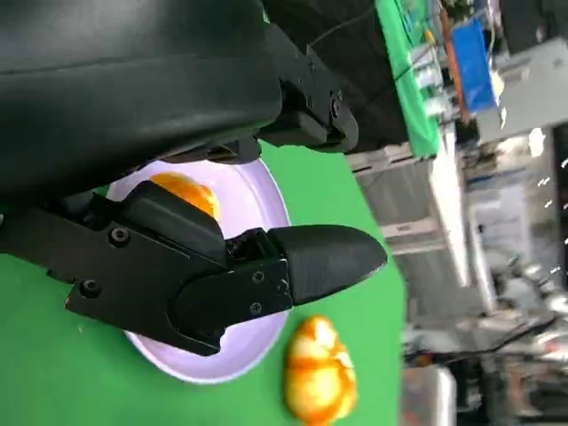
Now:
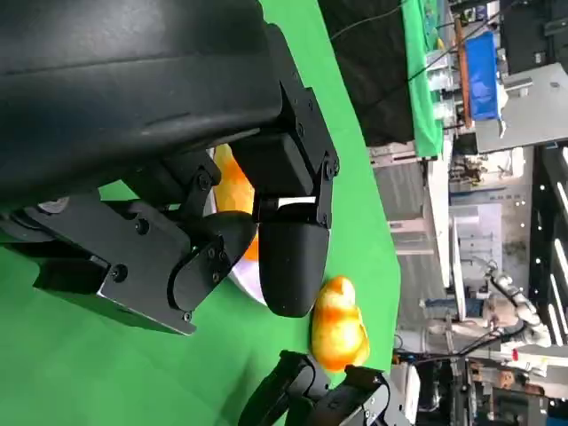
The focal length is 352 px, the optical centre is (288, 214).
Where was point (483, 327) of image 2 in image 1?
[513, 320]
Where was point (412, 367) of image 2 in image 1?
[443, 368]
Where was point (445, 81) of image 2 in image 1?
[433, 76]
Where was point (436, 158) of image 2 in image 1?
[435, 156]
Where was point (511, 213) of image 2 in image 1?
[534, 193]
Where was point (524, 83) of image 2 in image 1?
[524, 64]
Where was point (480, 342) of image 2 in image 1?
[511, 336]
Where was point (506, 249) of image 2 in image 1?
[532, 232]
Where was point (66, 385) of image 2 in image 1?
out of view
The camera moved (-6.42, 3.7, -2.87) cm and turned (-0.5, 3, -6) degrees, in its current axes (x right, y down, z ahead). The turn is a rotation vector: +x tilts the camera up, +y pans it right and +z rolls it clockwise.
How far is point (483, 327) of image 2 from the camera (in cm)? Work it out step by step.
Match in image 1: (513, 320)
Lens distortion: small
With the camera's turn undone = (513, 320) rotated by (0.5, -3, 6) degrees = (476, 335)
Parallax in y = 335 - 327 = 8 px, too small to triangulate
Depth ≈ 245.0 cm
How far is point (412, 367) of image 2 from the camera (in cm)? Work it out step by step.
Match in image 1: (443, 368)
Lens distortion: small
With the camera's turn undone = (443, 368) rotated by (0.5, -3, 6) degrees = (405, 375)
Parallax in y = 375 - 367 = 8 px, too small to triangulate
Depth ≈ 205.5 cm
